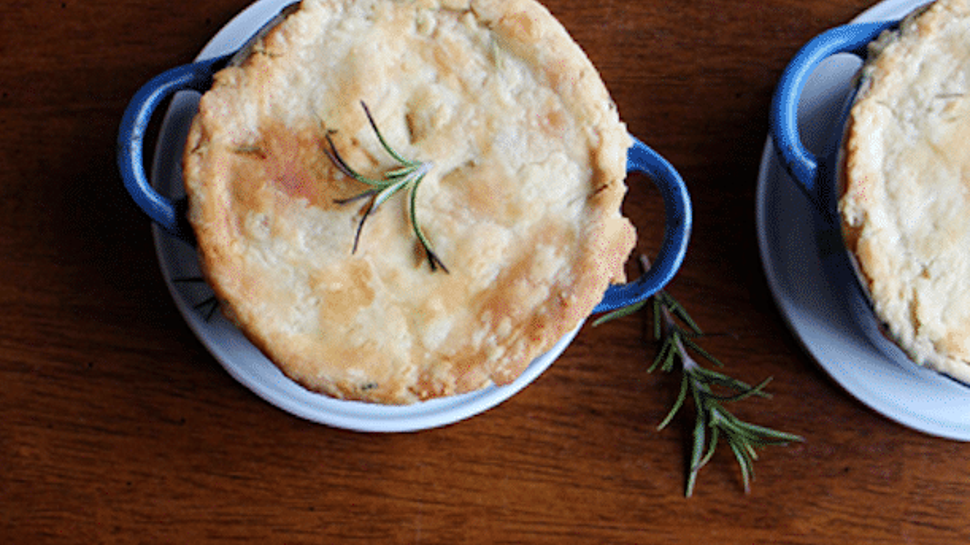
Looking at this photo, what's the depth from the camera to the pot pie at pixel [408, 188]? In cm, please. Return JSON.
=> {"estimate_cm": 49.4}
